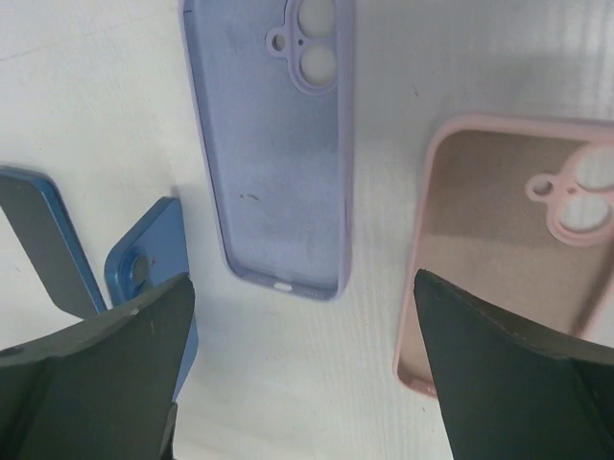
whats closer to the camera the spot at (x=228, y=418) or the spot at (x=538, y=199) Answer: The spot at (x=538, y=199).
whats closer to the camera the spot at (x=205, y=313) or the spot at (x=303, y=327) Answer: The spot at (x=303, y=327).
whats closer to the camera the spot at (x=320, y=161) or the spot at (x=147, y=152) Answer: The spot at (x=320, y=161).
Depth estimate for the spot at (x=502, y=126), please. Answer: I'd say 5.4in.
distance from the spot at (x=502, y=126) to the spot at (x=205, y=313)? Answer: They're about 8.9in apart.
